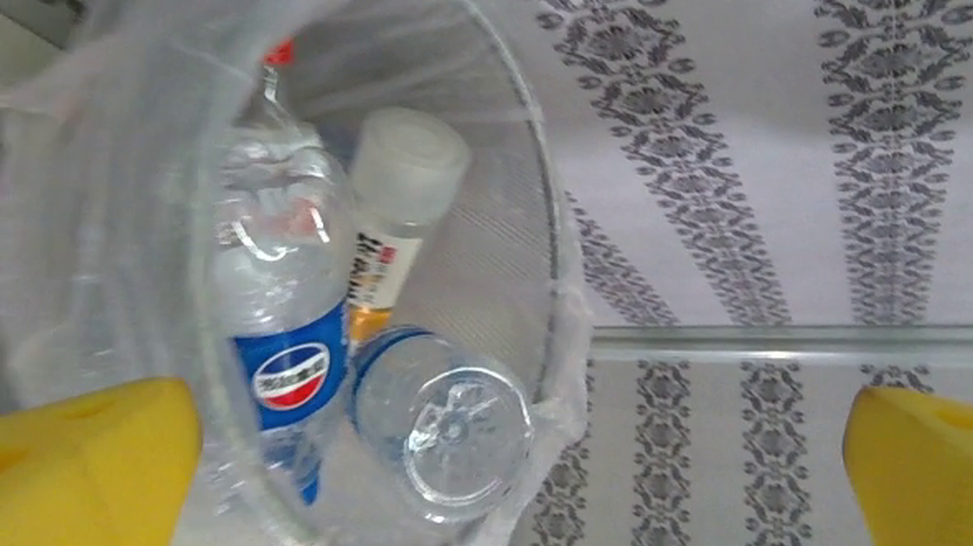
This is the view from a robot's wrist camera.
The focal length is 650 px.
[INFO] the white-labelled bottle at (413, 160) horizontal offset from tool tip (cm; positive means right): -5
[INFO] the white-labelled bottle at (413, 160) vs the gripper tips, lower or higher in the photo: higher
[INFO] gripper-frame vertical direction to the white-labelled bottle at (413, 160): down
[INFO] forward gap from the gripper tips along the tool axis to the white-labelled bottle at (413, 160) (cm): 23
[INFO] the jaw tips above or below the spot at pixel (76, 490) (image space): above
